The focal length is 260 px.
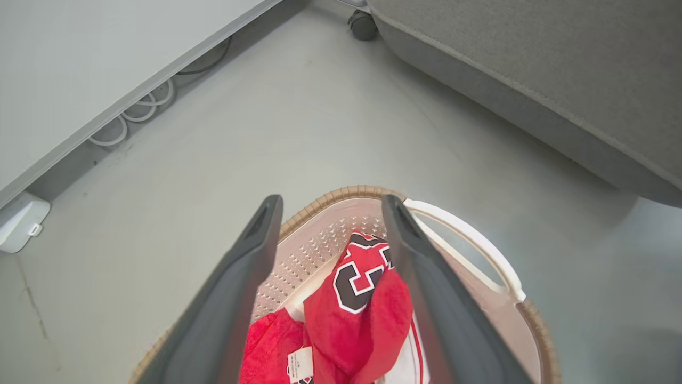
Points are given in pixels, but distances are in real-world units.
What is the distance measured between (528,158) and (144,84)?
63.4 cm

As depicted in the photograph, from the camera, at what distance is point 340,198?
0.236 metres

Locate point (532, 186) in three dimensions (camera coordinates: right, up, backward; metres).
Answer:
(0.291, -0.006, -0.386)

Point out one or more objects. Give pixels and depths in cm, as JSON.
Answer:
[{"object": "bunched red clothing", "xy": [357, 299], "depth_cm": 23.2}]

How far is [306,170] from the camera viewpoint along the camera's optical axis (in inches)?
16.64

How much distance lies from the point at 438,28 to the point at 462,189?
227 mm

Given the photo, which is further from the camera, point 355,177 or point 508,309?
point 355,177

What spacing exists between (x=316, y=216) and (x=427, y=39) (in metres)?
0.302

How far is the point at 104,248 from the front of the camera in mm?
386

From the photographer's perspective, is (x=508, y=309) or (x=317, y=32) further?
(x=317, y=32)

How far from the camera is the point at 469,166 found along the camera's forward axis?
0.409 m

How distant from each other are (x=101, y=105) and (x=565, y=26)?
608mm

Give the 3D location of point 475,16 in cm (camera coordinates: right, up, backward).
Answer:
(15.9, 19.4, -29.8)

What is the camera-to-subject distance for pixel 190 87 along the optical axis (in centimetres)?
51.9

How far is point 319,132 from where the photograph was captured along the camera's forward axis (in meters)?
0.455

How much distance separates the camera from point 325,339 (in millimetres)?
228

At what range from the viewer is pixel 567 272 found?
33.1cm

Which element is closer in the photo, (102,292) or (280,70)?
(102,292)
